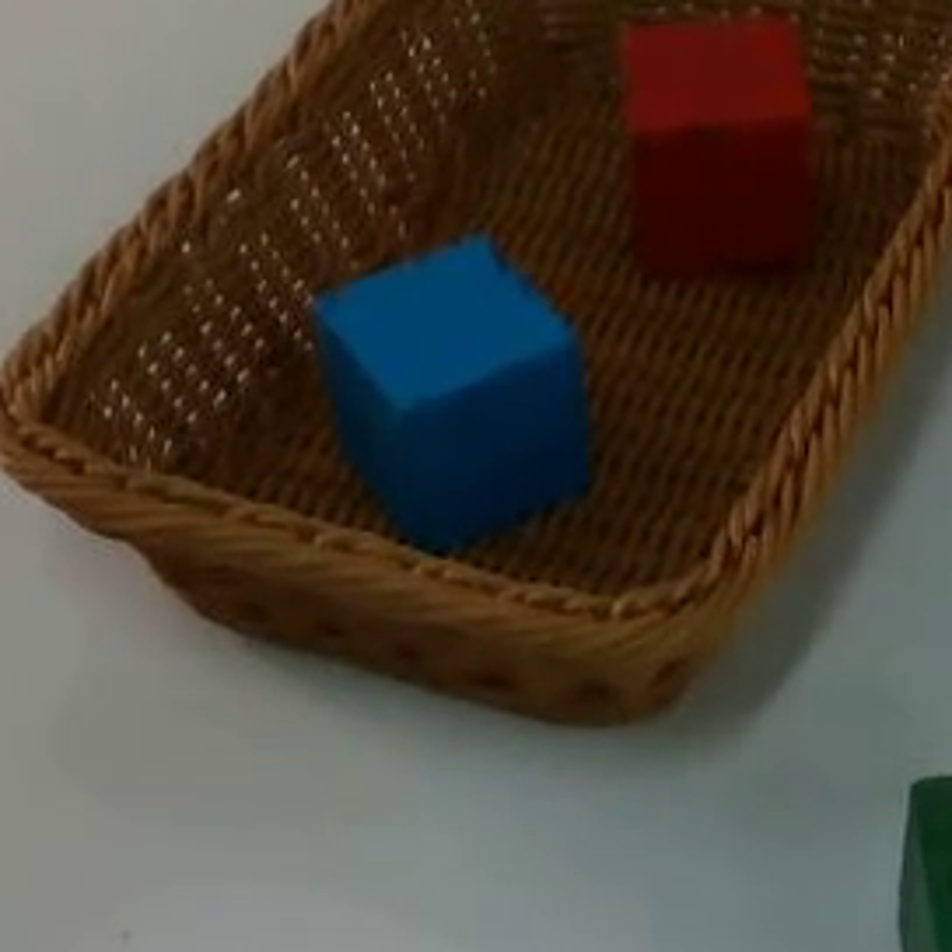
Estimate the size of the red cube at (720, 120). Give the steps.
Physical size ≈ 6.7 cm
Edge pixels: (715, 24), (728, 272)
Size in the image = √((728 − 715)² + (272 − 24)²) = 248 px
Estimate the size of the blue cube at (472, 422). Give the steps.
Physical size ≈ 6.9 cm
Edge pixels: (409, 263), (513, 523)
Size in the image = √((513 − 409)² + (523 − 263)²) = 280 px
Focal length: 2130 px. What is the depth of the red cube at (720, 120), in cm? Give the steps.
Distance from the camera = focal length × physical size / size in the image = 2130 × 6.7 / 248 = 57.5 cm
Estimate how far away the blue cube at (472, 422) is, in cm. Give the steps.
Distance from the camera = focal length × physical size / size in the image = 2130 × 6.9 / 280 = 52.5 cm
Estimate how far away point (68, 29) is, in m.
0.724
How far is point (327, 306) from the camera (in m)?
0.526
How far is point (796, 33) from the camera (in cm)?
64.5
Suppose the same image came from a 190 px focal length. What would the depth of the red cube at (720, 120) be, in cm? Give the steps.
Distance from the camera = focal length × physical size / size in the image = 190 × 6.7 / 248 = 5.1 cm
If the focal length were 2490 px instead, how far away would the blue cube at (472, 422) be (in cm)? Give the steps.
Distance from the camera = focal length × physical size / size in the image = 2490 × 6.9 / 280 = 61.4 cm
